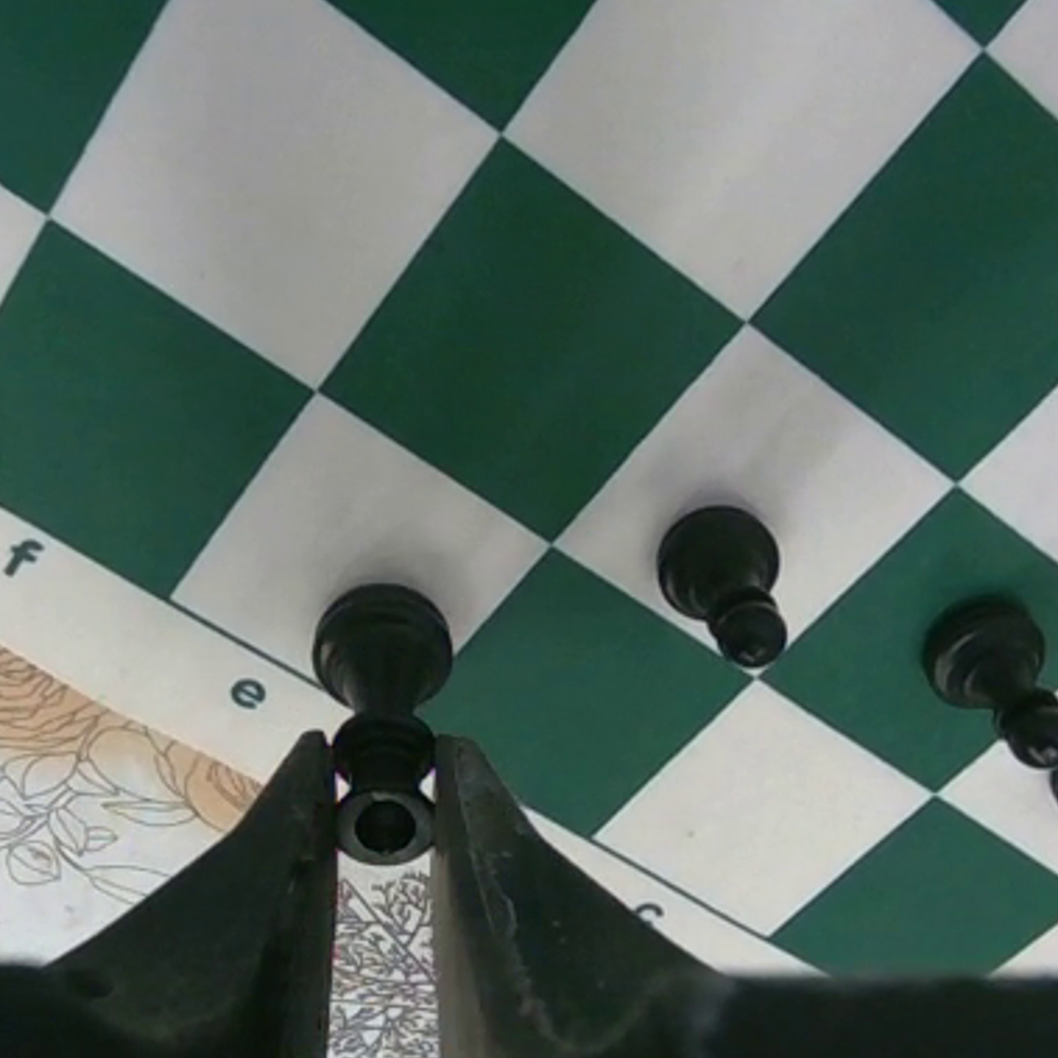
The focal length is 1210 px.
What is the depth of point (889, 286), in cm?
14.2
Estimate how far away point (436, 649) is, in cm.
16.3
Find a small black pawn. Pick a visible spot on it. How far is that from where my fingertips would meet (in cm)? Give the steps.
Where the fingertips would meet: pixel (390, 760), depth ≈ 14.9 cm
Small black pawn: pixel (718, 554), depth ≈ 15.5 cm
Forward = object depth - fingertip depth = 15.5 - 14.9 = 0.6 cm
Right of the fingertips ≈ 4.2 cm
Down from the fingertips ≈ -2.6 cm
Total distance = √(forward² + right² + down²) = √(0.6² + 4.2² + (-2.6)²) = 5.0 cm
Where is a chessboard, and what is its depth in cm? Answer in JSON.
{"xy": [191, 274], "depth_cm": 14.2}
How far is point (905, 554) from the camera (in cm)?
16.0
